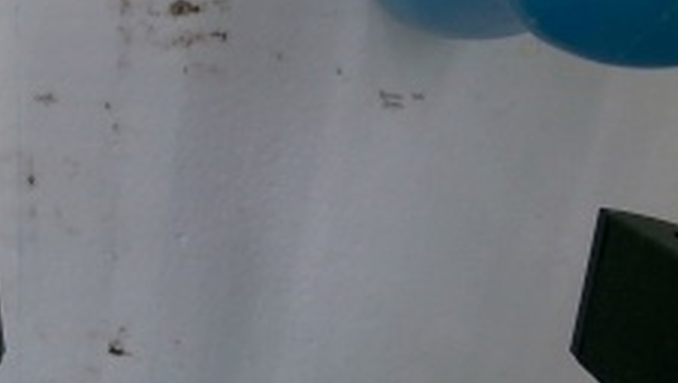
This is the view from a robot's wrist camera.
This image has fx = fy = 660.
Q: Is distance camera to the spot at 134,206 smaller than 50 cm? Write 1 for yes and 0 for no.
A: 1
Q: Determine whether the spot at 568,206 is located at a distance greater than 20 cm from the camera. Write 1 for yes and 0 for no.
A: 1
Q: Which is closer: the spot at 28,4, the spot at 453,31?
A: Should be the spot at 453,31.
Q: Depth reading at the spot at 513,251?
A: I'd estimate 26.1 cm.
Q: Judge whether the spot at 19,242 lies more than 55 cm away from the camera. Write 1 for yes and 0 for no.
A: 0
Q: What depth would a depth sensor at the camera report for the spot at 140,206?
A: It's about 24.1 cm away.
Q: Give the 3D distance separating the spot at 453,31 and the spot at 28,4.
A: Around 14.9 cm, point to point.
